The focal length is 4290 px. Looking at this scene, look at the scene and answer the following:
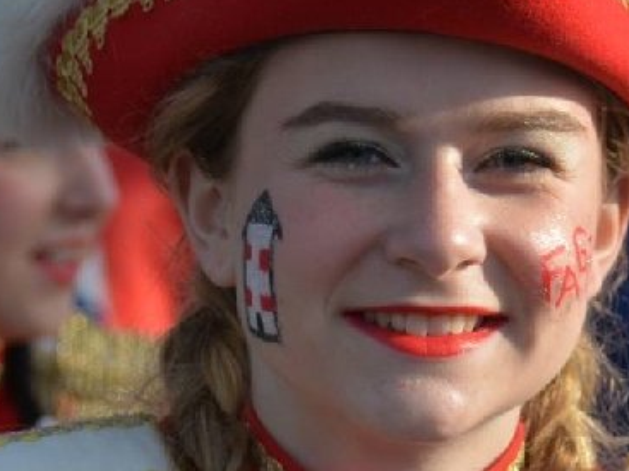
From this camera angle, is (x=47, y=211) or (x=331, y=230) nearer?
(x=331, y=230)

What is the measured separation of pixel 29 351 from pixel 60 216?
1.84ft

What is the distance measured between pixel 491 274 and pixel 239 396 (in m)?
0.60

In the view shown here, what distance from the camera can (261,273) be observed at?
4560 mm

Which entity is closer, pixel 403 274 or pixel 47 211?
pixel 403 274

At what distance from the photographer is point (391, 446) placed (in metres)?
4.72

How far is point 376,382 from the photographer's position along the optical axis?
14.5ft

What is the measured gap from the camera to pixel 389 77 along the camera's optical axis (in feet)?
14.4

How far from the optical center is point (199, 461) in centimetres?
485

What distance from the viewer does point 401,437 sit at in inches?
176

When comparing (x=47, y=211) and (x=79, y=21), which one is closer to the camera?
(x=79, y=21)

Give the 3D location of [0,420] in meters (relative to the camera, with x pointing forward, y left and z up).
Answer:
(7.46, 0.55, -0.32)

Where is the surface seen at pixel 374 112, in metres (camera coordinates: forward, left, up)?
(4.37, -0.06, 0.13)

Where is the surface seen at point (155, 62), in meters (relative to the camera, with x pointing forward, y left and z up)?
(4.61, 0.17, 0.19)

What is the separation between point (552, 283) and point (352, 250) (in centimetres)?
23

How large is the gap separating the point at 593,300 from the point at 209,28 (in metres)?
1.23

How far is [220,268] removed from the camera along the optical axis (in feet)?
16.0

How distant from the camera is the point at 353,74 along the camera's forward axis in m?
4.42

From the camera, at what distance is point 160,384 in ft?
17.4

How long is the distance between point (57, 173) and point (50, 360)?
0.65 metres

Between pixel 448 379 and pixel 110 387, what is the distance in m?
3.15
